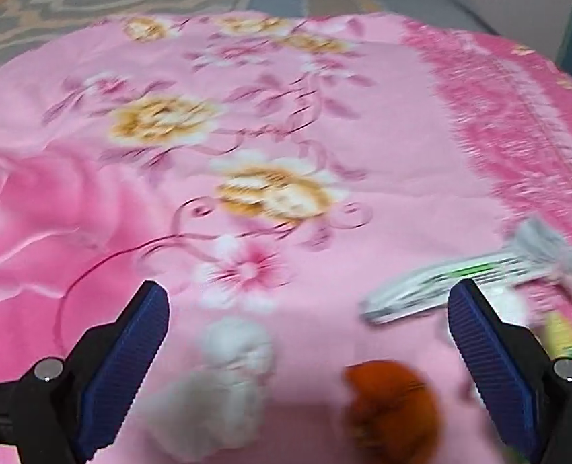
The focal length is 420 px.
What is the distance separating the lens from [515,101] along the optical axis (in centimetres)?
44.4

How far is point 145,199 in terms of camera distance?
0.297 metres

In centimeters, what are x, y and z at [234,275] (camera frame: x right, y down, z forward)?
(-3.3, 2.8, 26.5)

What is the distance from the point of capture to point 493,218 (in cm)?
30.2

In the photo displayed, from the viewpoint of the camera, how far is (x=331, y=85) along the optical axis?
434 mm

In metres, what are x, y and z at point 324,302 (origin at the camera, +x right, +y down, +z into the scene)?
(0.024, 0.044, 0.254)

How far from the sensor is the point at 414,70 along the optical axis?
0.484 meters

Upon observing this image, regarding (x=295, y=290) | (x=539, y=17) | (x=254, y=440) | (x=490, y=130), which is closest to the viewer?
(x=254, y=440)

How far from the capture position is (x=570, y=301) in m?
0.248

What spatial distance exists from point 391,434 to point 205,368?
0.297ft

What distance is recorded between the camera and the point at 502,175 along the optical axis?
34.3 cm

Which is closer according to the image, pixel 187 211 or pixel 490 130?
pixel 187 211

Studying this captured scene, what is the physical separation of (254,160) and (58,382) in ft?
0.927

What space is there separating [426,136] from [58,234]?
0.335 metres

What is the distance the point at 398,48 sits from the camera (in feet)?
1.757

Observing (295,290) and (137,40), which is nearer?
(295,290)

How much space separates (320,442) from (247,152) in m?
0.238

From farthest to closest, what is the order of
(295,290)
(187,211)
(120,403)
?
1. (187,211)
2. (295,290)
3. (120,403)

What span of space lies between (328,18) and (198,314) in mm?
576

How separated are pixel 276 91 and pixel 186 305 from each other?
0.264 meters

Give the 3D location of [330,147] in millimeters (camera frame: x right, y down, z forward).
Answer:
(39, -74, 357)

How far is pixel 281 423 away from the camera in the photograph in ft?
0.643

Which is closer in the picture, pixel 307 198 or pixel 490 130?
pixel 307 198
